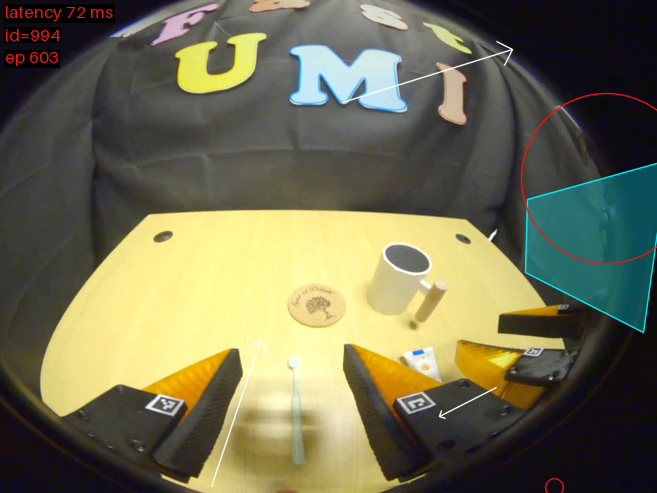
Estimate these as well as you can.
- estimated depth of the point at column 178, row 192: 28 in
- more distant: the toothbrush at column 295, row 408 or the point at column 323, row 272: the point at column 323, row 272
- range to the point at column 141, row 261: 15 in
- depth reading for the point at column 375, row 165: 30 in
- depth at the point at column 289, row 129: 26 in
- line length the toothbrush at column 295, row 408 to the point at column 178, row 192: 35 in
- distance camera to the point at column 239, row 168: 28 in
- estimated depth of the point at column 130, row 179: 24 in
